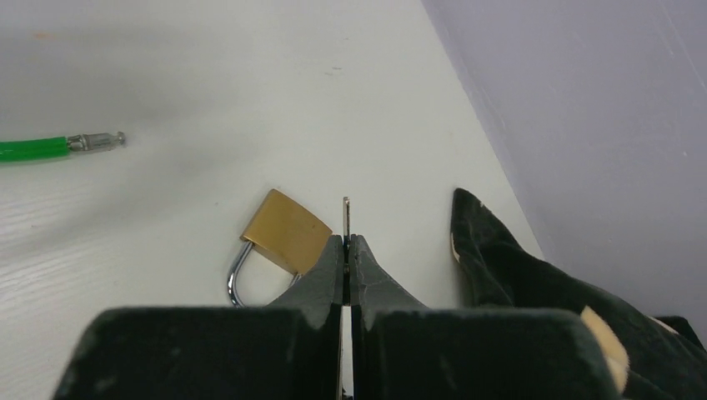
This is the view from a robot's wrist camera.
camera range to the point at (84, 85): 10.0 inches.
viewer distance to the point at (427, 34): 21.5 inches.
the point at (583, 198) z distance from camera: 20.5 inches.
more distant: the point at (689, 206) or the point at (326, 262): The point at (689, 206).
